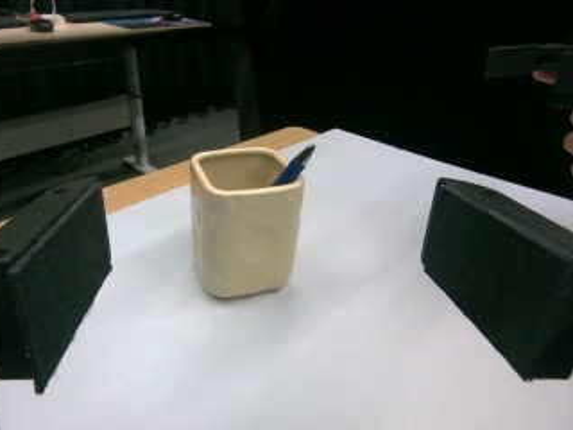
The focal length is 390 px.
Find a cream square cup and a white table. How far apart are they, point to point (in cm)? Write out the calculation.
Cream square cup: pixel (246, 221), depth ≈ 29.3 cm
White table: pixel (359, 357), depth ≈ 29.1 cm
Gap across the image ≈ 13.3 cm
Depth gap = 29.3 − 29.1 = 0.2 cm
Straight-line distance = √(gap across the image² + depth gap²) = √(13.3² + 0.2²) = 13.3 cm
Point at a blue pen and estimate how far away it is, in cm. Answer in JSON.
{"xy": [294, 165], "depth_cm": 30.0}
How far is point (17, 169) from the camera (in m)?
1.966
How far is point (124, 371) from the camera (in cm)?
27.9
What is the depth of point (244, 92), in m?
1.544
